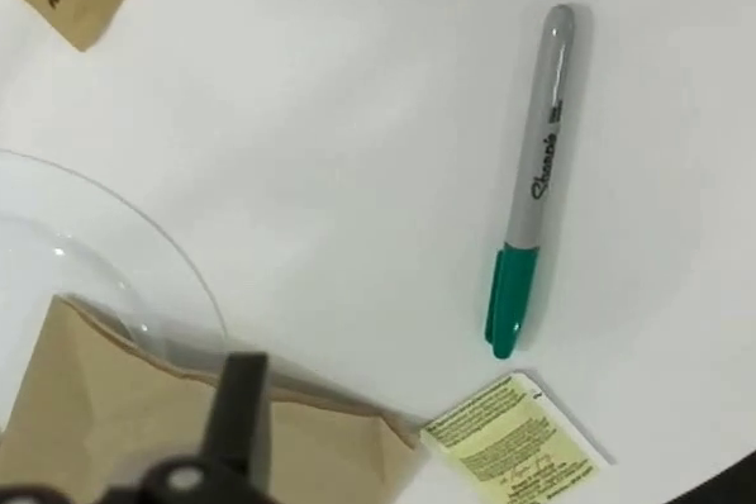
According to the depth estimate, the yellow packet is 39.4 centimeters from the camera.
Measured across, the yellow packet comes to 5.2 centimeters.
